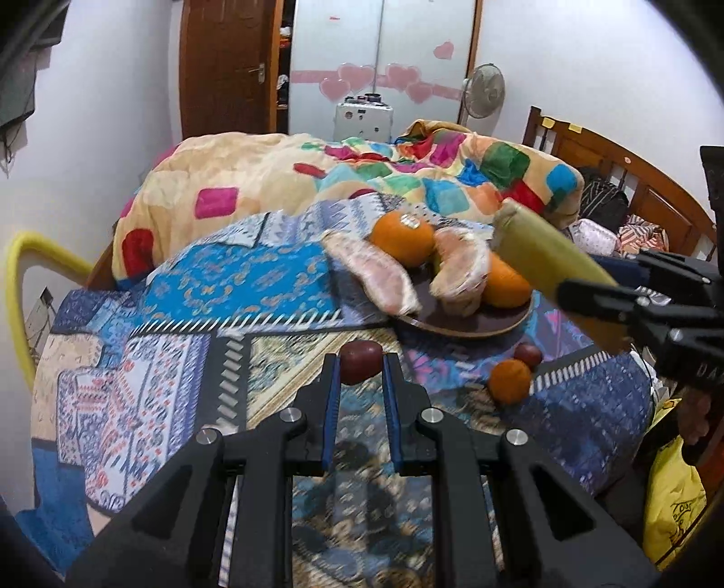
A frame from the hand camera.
> what's the real distance the surface at (527, 353) to the surface at (255, 131)
Reply in plain English.
My estimate is 8.8 feet.
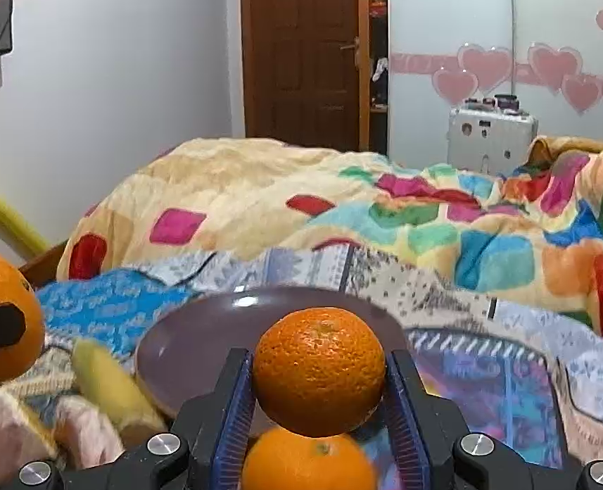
> what's the real distance the surface at (249, 381) to the surface at (255, 164)
Reply in plain English.
My estimate is 2.9 feet.
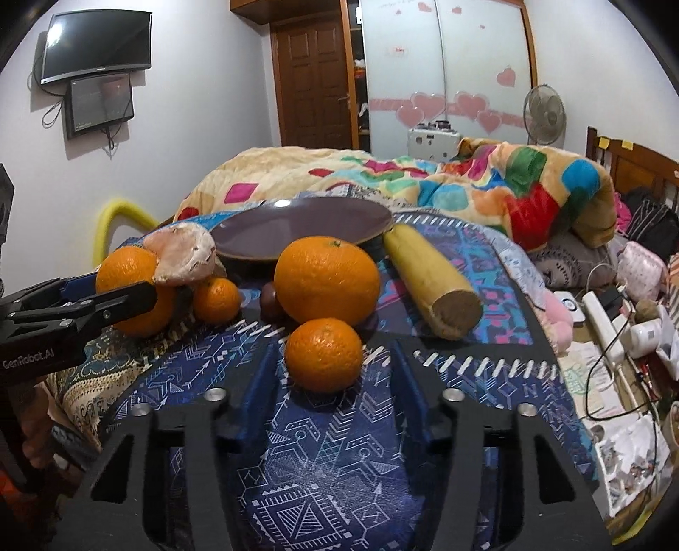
> what's the real distance the surface at (494, 374) to the surface at (545, 379)
Reply in plain English.
My estimate is 0.1 feet.
